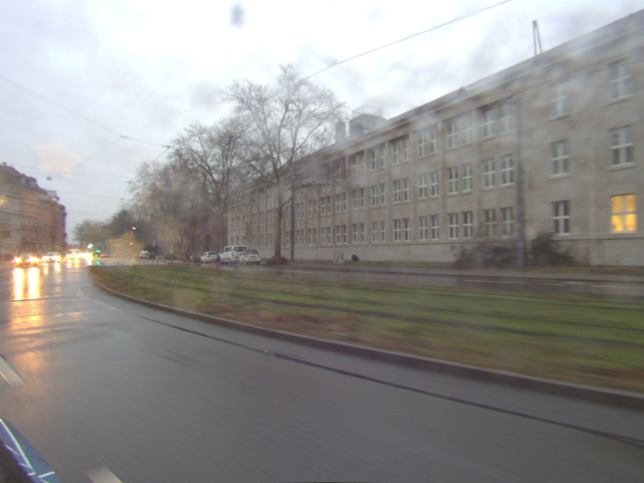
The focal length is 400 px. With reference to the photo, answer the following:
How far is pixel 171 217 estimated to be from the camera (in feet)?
227

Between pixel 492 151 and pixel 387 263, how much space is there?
1187cm

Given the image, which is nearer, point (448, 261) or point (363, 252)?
point (448, 261)

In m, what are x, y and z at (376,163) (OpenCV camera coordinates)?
(5.38, -7.43, 38.98)

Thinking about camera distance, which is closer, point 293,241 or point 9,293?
point 9,293

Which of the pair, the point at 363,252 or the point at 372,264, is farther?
the point at 363,252

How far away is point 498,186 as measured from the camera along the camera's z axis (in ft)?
90.0

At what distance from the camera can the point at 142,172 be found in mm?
79224

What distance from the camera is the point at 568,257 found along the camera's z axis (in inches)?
822

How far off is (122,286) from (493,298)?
12854 mm

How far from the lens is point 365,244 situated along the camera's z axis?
40.1 metres

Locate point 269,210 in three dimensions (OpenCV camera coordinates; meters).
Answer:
(-8.10, -4.64, 62.14)

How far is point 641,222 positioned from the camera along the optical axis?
787 inches

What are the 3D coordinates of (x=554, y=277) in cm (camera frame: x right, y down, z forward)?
(998, 150, 1698)

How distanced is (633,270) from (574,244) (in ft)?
17.6

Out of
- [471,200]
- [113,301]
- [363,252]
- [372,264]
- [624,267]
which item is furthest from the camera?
[363,252]

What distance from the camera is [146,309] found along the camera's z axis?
33.6 feet

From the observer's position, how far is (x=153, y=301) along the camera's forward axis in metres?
10.9

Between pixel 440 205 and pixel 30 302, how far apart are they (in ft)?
88.1

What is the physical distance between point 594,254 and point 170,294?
2191 centimetres

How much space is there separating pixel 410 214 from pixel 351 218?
9.38 meters

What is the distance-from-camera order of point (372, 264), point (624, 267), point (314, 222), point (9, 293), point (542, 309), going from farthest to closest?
1. point (314, 222)
2. point (372, 264)
3. point (624, 267)
4. point (9, 293)
5. point (542, 309)

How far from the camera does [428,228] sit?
33169 millimetres
